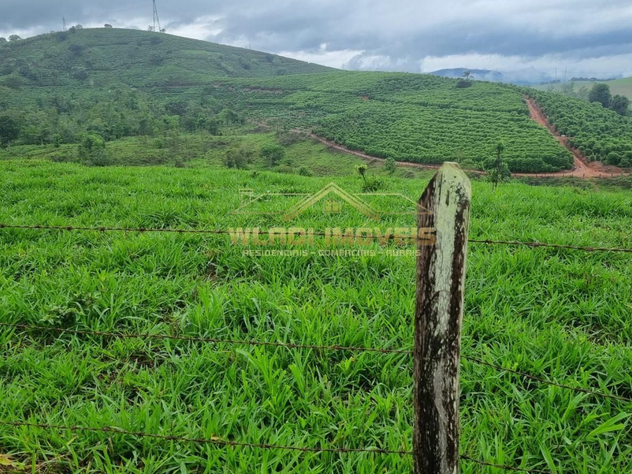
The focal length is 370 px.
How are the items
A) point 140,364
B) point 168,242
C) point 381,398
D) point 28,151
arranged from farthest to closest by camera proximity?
point 28,151, point 168,242, point 140,364, point 381,398

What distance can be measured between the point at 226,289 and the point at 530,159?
54.5 meters

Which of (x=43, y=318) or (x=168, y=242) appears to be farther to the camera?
(x=168, y=242)

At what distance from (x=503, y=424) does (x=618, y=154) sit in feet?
209

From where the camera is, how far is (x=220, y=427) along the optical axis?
223 centimetres

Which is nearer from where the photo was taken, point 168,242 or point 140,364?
point 140,364

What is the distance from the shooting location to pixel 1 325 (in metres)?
3.11

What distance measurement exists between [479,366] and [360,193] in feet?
17.8

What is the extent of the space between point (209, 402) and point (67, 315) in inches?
66.1

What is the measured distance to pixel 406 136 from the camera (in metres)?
69.5

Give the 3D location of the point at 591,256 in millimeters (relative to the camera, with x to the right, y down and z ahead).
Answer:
(3181, 220, 4124)

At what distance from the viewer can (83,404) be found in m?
2.43

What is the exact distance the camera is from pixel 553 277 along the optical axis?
3686mm

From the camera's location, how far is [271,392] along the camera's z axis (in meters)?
2.43

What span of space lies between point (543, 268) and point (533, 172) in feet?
167

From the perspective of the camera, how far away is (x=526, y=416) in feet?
7.56

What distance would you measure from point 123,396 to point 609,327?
3775mm

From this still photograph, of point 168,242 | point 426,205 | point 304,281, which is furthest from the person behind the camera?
point 168,242

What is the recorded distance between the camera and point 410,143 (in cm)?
6462

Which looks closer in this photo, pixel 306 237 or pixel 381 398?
pixel 381 398

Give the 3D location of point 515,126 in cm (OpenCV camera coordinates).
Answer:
(3764, -2073, 6730)

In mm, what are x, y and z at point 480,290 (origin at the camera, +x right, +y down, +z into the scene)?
(1583, 509, 3521)

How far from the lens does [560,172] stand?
47.0m
